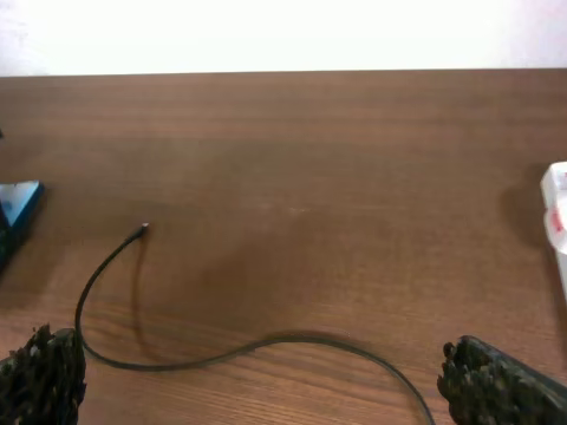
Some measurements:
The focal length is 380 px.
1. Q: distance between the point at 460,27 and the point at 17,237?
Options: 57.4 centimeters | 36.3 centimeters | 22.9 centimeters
57.4 centimeters
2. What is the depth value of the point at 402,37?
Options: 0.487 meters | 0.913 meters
0.487 meters
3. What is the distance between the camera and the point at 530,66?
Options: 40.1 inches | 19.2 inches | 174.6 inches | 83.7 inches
19.2 inches
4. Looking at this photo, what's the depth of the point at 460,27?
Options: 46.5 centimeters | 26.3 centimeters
46.5 centimeters
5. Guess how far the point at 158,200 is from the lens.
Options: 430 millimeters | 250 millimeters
430 millimeters
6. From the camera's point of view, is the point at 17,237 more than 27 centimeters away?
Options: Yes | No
Yes
